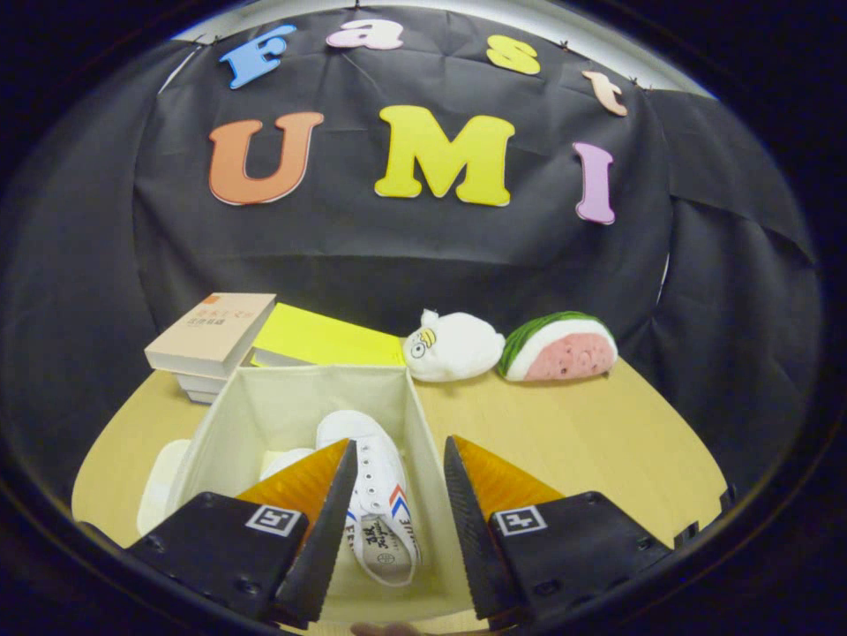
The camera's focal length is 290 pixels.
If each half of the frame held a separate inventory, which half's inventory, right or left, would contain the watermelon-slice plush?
right
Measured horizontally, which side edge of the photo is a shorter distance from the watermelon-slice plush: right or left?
right
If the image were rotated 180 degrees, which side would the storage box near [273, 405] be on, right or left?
right
